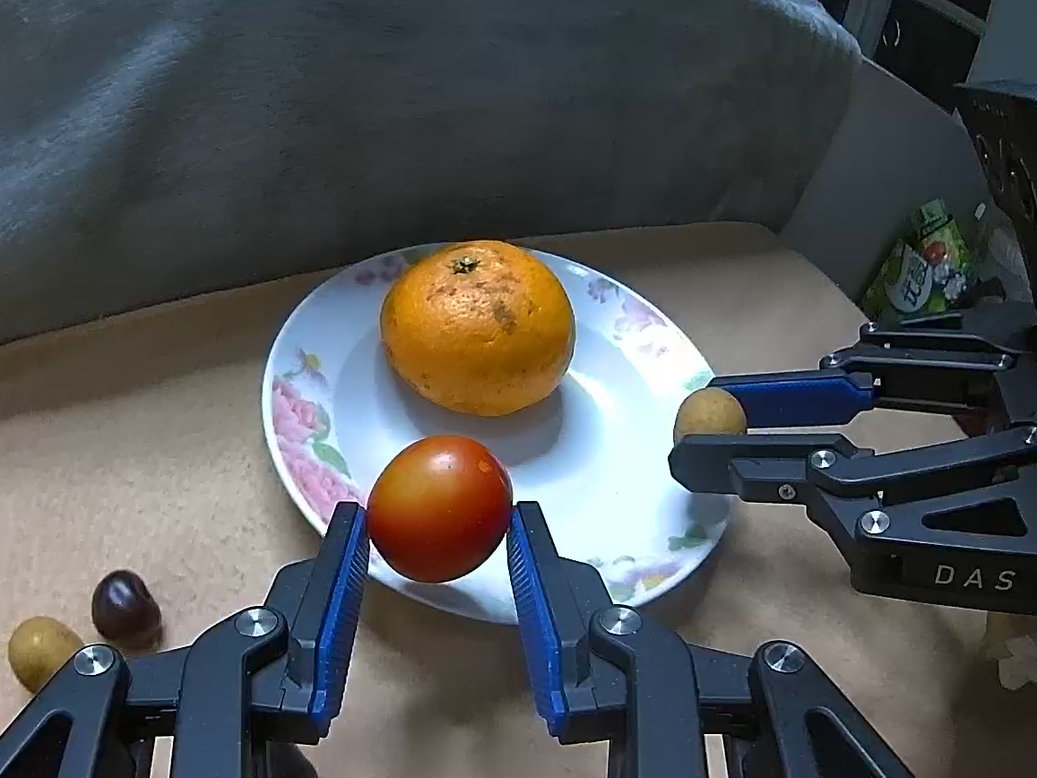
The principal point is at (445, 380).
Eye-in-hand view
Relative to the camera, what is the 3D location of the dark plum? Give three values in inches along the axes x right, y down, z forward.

[-3.7, 2.7, 5.2]

